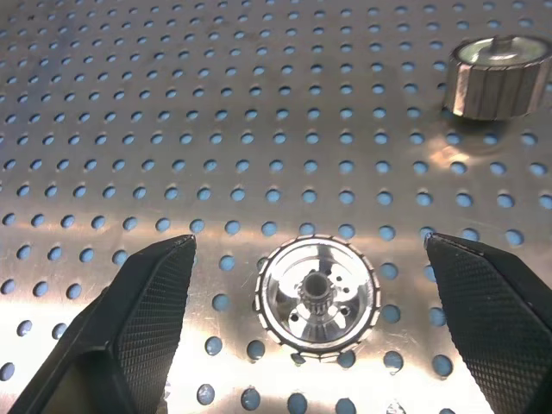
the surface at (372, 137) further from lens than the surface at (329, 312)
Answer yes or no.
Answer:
yes
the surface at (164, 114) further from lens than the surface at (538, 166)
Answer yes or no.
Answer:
yes
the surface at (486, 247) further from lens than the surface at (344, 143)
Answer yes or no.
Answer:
no
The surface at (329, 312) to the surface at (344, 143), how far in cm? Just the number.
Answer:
9.4
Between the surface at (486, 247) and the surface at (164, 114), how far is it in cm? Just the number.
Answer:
17.9
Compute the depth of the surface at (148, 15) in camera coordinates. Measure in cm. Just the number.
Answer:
25.2
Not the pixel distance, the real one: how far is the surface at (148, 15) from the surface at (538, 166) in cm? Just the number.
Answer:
26.6
